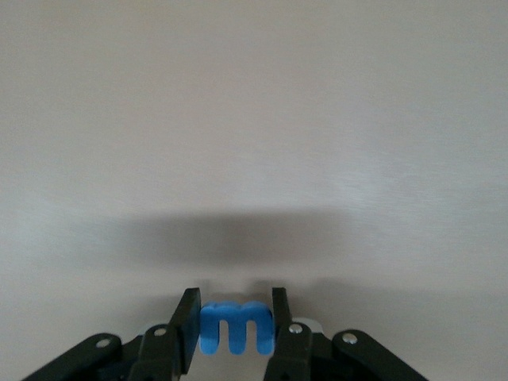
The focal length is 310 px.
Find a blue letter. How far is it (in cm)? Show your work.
Location: (236, 327)
Endpoints: (236, 303), (236, 355)
Size in the image = 355 − 303 = 52 px
Real size ≈ 2.4 cm
Distance = focal length × real size / size in the image = 310 × 2.4 / 52 = 14.3 cm
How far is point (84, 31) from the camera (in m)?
0.206
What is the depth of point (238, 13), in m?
0.194
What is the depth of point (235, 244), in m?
0.181
